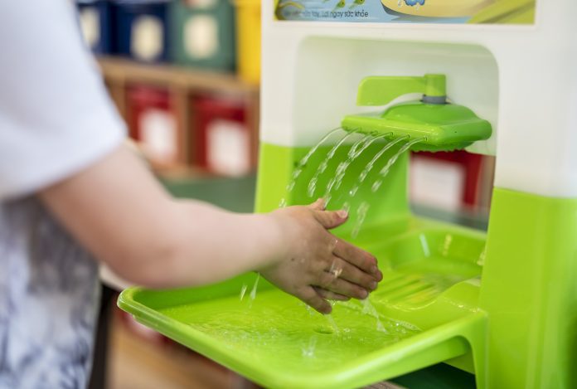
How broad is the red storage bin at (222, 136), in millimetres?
203

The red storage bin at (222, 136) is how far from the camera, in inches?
118.4

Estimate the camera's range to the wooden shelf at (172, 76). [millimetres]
3069

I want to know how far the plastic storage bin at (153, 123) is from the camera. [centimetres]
327.5

